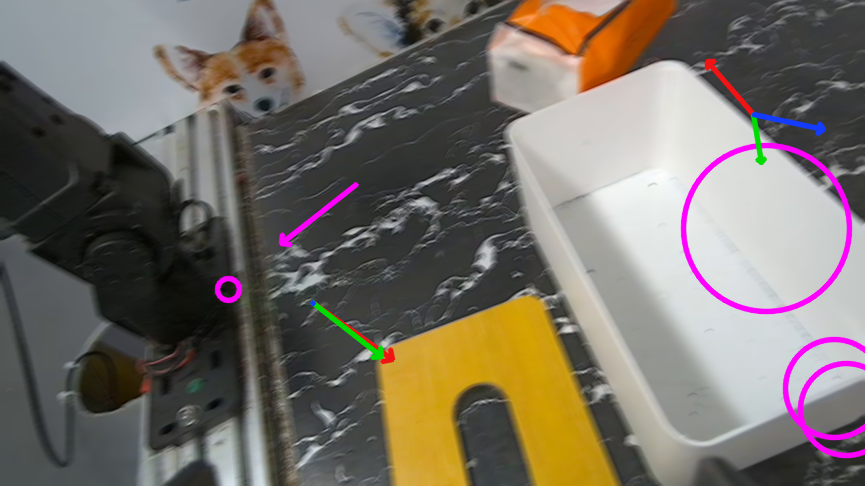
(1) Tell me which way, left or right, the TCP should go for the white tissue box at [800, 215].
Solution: right
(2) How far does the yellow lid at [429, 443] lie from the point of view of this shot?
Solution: ~31 cm
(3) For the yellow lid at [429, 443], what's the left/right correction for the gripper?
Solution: left by 2 cm
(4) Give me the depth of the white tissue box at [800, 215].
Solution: ~27 cm
